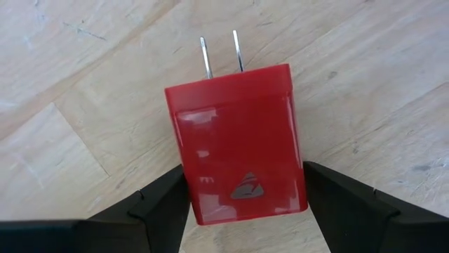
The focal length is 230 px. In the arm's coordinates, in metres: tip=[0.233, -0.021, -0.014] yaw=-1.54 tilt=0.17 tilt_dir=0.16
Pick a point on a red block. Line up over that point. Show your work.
Red block: at (238, 147)
Where the gripper would land: (247, 168)
Gap right in the picture ≈ -0.005 m
Gap up in the picture ≈ 0.017 m
Picture right, in the arm's axes = (cos(yaw), sin(yaw)) = (cos(-1.54), sin(-1.54)) = (0.031, -1.000)
Picture up, in the arm's axes = (-sin(yaw), cos(yaw)) = (1.000, 0.031)
Move = gap right · picture right + gap up · picture up = -0.005 · (0.031, -1.000) + 0.017 · (1.000, 0.031) = (0.017, 0.006) m
Target = tip + move = (0.233, -0.021) + (0.017, 0.006) = (0.250, -0.015) m
Distance to move = √(0.017² + 0.006²) = 0.018 m
Lined up before moving (within 0.02 m)? 0.018 < 0.02, so yes
